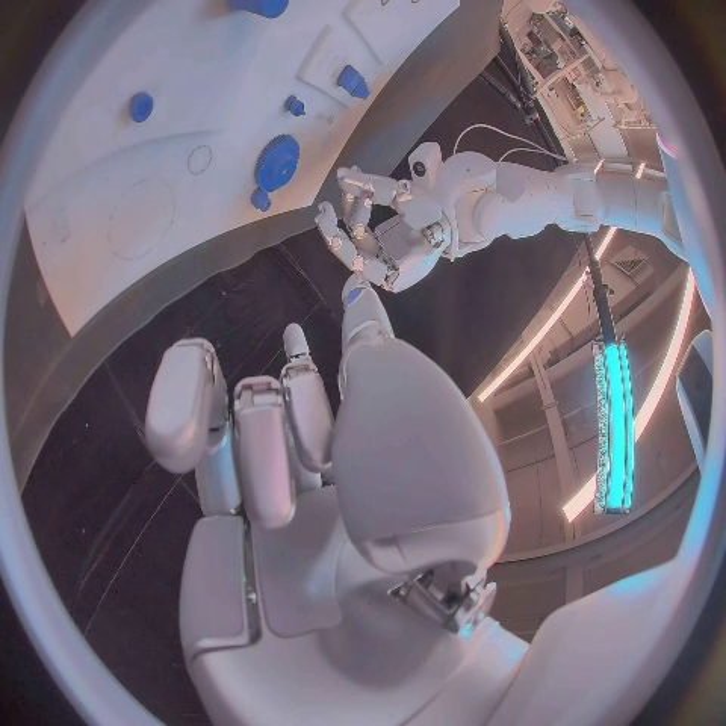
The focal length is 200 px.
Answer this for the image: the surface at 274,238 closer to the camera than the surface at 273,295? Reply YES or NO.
YES
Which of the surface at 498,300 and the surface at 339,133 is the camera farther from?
surface at 498,300
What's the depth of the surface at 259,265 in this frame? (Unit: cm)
79.0
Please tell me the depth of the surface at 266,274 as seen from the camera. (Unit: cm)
80.8
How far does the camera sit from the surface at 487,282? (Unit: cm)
74.8
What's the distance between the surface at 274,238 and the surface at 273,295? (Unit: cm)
52.2
